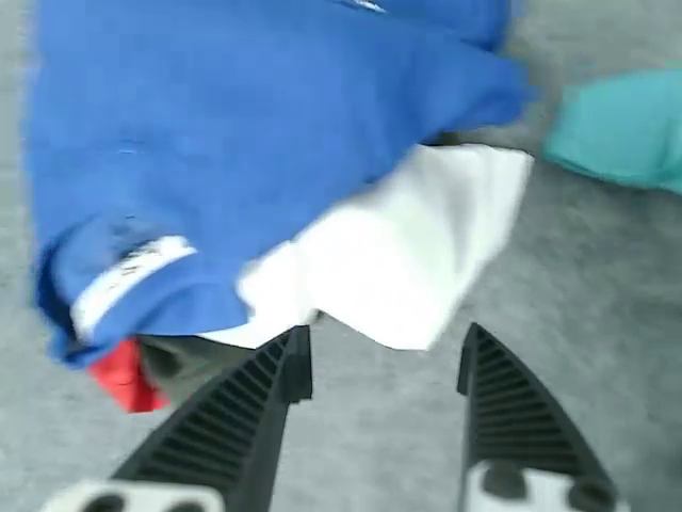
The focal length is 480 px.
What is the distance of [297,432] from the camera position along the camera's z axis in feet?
0.964

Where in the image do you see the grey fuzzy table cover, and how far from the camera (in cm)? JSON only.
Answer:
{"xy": [597, 320], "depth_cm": 26.6}

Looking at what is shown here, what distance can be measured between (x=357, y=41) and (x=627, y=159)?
7.08 inches

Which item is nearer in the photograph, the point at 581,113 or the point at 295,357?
the point at 295,357

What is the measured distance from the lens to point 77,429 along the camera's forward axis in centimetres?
32.3

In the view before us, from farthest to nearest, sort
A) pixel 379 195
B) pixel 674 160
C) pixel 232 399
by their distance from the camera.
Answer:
pixel 674 160
pixel 379 195
pixel 232 399

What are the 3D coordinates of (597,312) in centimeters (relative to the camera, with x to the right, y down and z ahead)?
(14.2, 3.0, 26.7)

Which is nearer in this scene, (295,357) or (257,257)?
(295,357)

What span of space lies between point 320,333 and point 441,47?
177 millimetres

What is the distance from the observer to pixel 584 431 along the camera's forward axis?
267mm

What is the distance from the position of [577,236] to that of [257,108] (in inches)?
7.73

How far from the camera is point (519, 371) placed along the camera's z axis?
10.7 centimetres

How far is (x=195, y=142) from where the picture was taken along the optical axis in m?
0.173

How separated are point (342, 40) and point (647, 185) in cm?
19.4

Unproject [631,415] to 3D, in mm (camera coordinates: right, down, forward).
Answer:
(159, 86, 261)

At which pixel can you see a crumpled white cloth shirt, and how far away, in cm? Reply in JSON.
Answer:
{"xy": [405, 256], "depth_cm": 21.2}

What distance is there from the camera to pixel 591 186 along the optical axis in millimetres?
270

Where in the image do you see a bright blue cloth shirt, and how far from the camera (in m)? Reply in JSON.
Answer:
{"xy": [245, 139], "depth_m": 0.167}

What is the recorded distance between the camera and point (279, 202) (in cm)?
17.3

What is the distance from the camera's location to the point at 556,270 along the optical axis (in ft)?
0.889

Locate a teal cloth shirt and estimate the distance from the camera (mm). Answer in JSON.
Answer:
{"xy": [623, 128], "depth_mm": 264}
